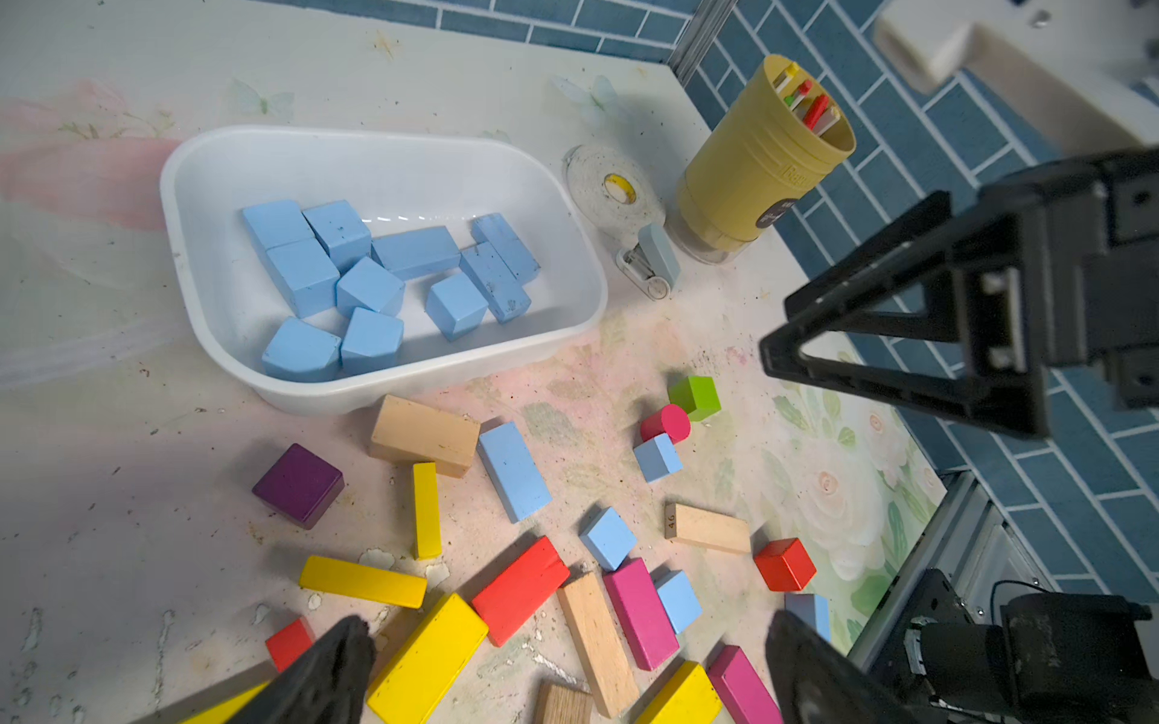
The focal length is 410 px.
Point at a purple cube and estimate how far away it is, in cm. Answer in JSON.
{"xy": [299, 486], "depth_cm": 20.9}
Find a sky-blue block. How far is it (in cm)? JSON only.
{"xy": [504, 454], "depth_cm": 27.5}
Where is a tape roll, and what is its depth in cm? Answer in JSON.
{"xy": [609, 187], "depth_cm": 45.5}
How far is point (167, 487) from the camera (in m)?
0.209
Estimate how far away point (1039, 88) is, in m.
0.109
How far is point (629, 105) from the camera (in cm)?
55.4
